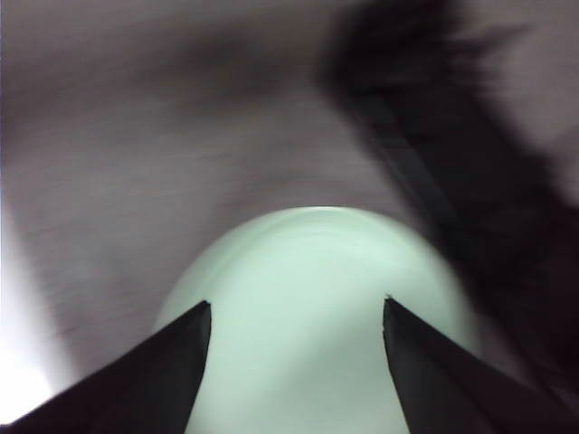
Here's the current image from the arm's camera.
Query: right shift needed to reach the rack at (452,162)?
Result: yes
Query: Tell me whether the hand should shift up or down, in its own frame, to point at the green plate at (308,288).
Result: down
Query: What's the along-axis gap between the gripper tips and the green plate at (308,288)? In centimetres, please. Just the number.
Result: 15.3
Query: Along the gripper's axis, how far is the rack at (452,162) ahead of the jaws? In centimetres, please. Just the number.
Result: 21.6
